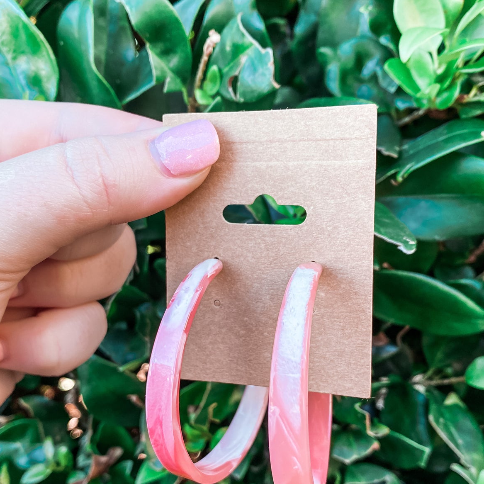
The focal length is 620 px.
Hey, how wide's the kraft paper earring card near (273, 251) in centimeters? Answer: 5.5
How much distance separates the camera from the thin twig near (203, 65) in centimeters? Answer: 21.5
